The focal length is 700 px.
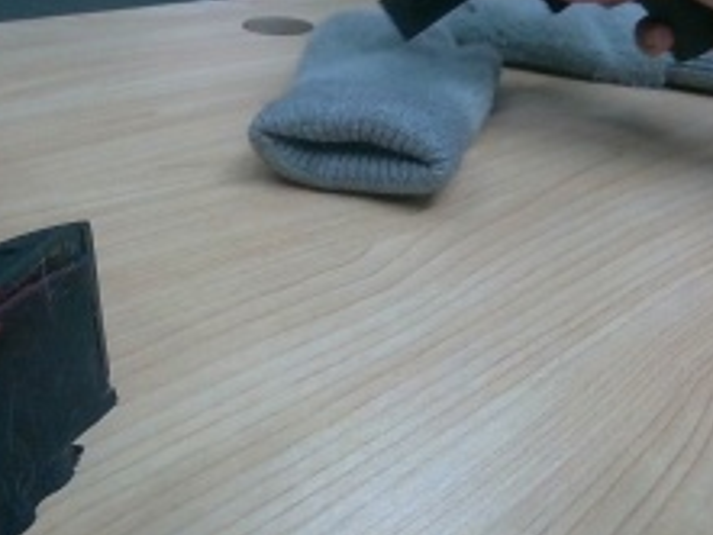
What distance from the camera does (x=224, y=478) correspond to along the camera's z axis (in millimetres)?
160

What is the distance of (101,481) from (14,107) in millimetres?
239

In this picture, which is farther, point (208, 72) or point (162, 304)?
point (208, 72)

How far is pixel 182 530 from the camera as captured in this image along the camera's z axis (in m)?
0.149

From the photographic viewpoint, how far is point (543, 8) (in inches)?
16.69

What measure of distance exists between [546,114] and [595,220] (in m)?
0.115

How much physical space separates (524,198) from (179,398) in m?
0.166

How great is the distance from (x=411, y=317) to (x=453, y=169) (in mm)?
76

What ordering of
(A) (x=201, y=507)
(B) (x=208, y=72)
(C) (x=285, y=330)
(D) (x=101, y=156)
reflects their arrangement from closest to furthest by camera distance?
(A) (x=201, y=507) < (C) (x=285, y=330) < (D) (x=101, y=156) < (B) (x=208, y=72)

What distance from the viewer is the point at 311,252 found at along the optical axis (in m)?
0.241

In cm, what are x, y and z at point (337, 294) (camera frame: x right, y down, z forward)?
(-0.6, 0.8, 22.2)

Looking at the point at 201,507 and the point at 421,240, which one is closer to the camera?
the point at 201,507

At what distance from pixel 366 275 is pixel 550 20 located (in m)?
0.267

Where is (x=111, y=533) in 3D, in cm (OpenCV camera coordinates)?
(-5.0, 5.4, 14.7)

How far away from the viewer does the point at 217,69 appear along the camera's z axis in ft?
1.308

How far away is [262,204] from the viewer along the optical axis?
0.880ft

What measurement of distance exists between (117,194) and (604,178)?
0.205 m

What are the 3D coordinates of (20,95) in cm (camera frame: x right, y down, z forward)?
(-16.8, -8.7, 34.9)

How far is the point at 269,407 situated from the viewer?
0.179m

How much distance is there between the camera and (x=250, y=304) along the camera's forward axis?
0.704ft

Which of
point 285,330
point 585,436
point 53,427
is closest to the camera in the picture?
point 53,427

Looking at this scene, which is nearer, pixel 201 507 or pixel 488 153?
pixel 201 507

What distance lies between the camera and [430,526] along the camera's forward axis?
15.2 cm
